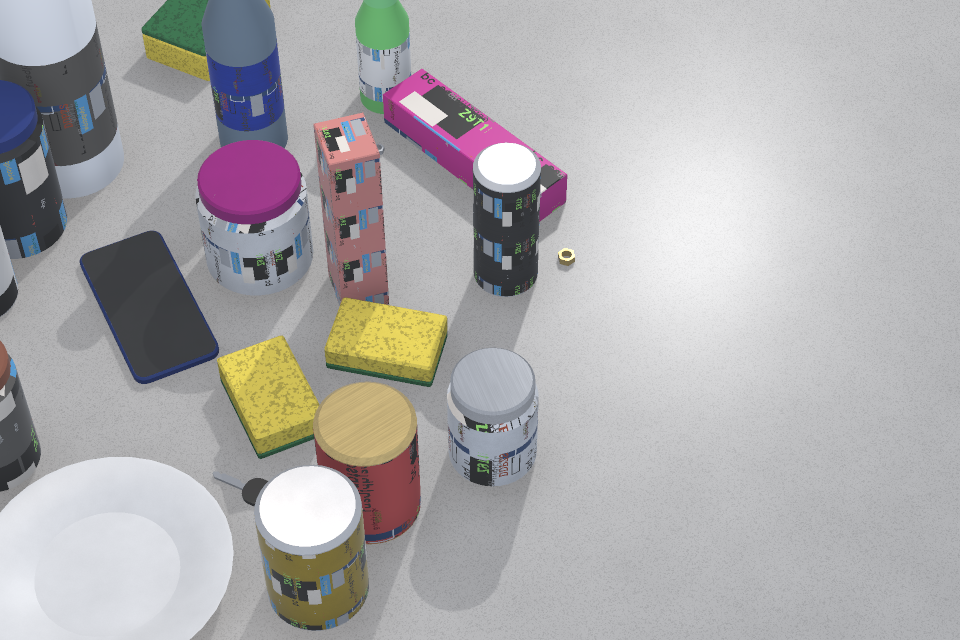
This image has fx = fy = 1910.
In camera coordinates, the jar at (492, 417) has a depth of 1.38 m.
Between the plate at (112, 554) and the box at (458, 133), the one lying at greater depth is the box.
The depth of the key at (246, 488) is 1.45 m.
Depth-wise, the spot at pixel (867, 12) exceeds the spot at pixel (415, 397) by 0.28 m.
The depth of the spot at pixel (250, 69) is 1.58 m.
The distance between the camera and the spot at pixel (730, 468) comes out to 1.46 m.
